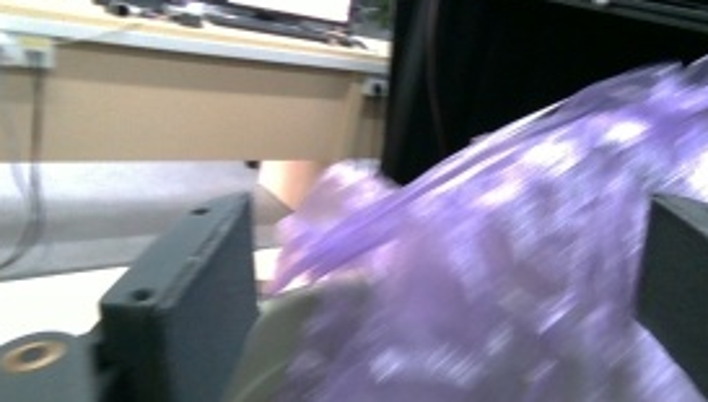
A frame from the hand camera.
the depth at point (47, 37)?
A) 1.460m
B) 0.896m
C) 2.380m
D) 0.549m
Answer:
A
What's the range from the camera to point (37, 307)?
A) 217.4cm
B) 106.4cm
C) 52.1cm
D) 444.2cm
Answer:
C
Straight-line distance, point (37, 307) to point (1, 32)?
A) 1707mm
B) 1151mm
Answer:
B
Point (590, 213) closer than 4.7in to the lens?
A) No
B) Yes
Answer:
A
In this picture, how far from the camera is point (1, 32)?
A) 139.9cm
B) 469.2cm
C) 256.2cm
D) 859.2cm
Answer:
A
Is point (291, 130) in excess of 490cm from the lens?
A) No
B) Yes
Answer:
A
